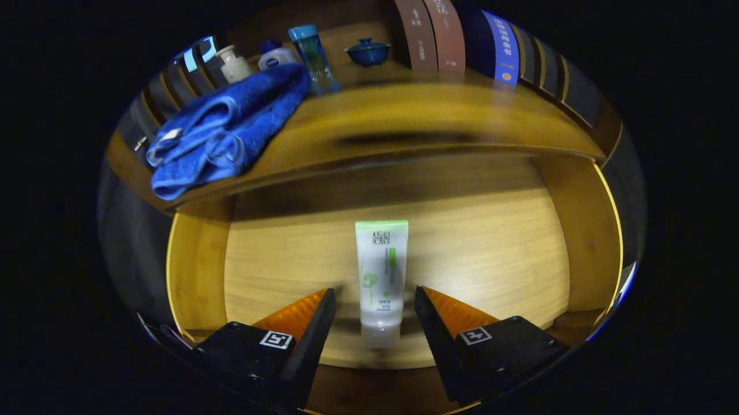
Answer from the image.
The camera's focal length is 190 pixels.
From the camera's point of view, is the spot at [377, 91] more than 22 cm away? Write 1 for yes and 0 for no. 0
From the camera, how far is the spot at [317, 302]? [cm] 11.8 cm, roughly.
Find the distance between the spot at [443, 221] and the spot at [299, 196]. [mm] Best guess: 189 mm.
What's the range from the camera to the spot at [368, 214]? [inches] 8.7 in or so.
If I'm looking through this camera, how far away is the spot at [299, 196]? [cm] I'd say 24.6 cm.
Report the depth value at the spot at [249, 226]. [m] Estimated at 0.238 m.
